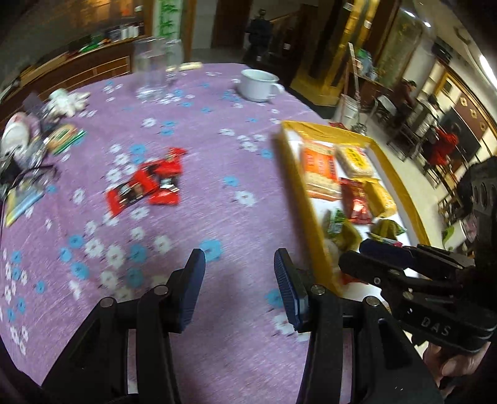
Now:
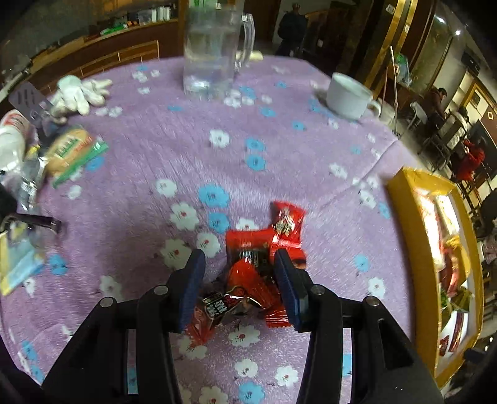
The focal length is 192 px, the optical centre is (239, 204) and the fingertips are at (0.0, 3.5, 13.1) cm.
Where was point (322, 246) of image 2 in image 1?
[196, 170]
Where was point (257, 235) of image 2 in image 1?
[154, 163]
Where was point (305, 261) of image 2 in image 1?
[180, 177]
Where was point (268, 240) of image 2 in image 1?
[157, 163]
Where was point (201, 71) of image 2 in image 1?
[147, 82]
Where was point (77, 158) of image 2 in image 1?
[67, 140]
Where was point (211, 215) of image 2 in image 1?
[135, 157]
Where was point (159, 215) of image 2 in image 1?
[109, 160]
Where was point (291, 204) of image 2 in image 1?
[178, 148]
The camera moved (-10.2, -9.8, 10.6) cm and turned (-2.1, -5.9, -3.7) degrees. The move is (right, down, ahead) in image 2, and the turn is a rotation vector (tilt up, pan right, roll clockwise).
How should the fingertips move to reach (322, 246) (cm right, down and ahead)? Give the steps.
Match in image 1: (196, 170)
Lens distortion: too large to triangulate
Depth ≈ 15.8 cm
Right of the camera ≈ 7.5 cm
Down from the camera ≈ 3.8 cm
Offset = (right, down, depth) - fingertips = (7.5, 3.8, 15.8) - (0.0, 3.5, 13.1) = (7.5, 0.3, 2.7) cm
Is that point where the fingertips would close? no
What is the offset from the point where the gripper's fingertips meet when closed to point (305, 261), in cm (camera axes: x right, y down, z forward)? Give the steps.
Match in image 1: (180, 177)
Lens distortion: too large to triangulate
Depth ≈ 14.0 cm
Right of the camera ≈ 5.2 cm
Down from the camera ≈ 4.5 cm
Offset = (right, down, depth) - fingertips = (5.2, 4.5, 14.0) - (0.0, 3.5, 13.1) = (5.2, 1.0, 0.9) cm
Is that point where the fingertips would close? no
